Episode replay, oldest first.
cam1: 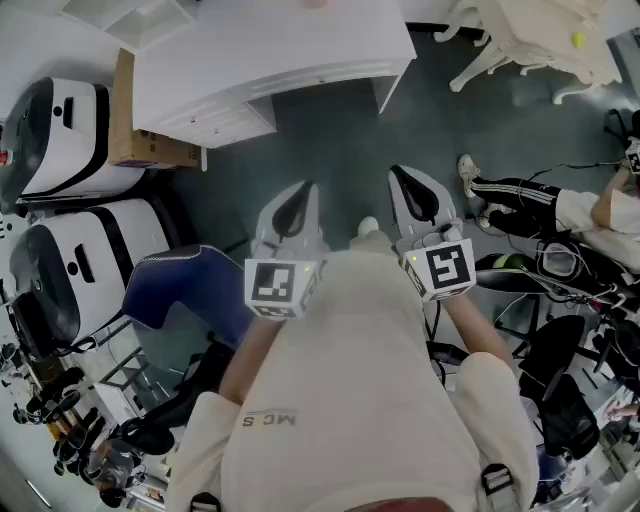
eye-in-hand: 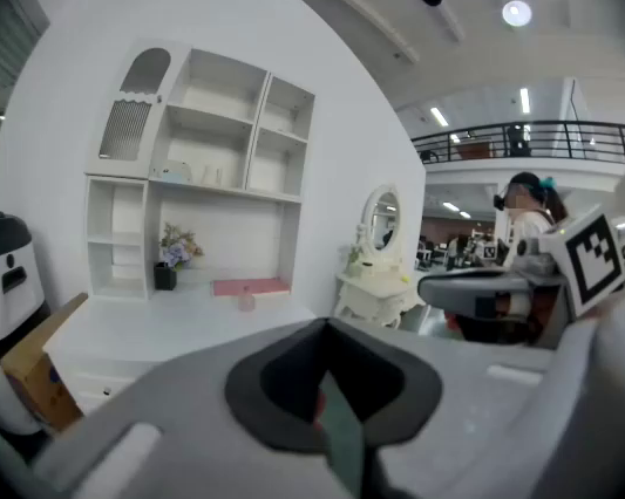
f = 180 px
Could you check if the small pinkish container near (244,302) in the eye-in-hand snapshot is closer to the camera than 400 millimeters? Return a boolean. False
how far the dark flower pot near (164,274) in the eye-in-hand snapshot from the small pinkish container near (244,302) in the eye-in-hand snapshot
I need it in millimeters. 420 millimeters.
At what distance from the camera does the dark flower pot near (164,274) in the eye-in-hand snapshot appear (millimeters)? 708 millimeters.
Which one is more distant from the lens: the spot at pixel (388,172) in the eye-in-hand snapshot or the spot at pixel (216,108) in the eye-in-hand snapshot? The spot at pixel (388,172) in the eye-in-hand snapshot.
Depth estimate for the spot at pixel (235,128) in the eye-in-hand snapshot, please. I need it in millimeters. 673 millimeters.
